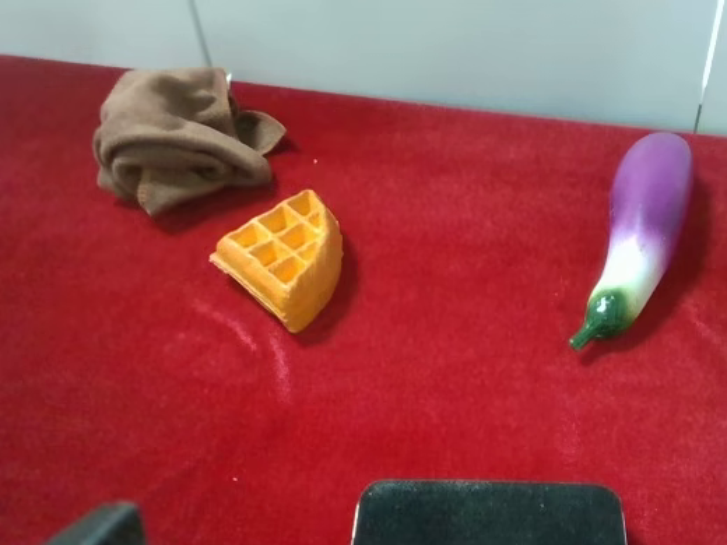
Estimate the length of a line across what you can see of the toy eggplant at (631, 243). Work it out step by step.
Actual span ≈ 4.1 cm
Edges: (608, 237), (673, 254)
Span in pixels = √((673 − 608)² + (254 − 237)²) = 67 px
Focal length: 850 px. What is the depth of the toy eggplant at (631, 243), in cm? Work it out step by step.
Depth = focal length × actual span / span in pixels = 850 × 4.1 / 67 = 52.0 cm
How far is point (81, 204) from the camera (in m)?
0.61
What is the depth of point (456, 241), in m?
0.58
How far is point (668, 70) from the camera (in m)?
0.66
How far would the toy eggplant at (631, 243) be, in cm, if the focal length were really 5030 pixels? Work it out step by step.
Depth = focal length × actual span / span in pixels = 5030 × 4.1 / 67 = 307.8 cm
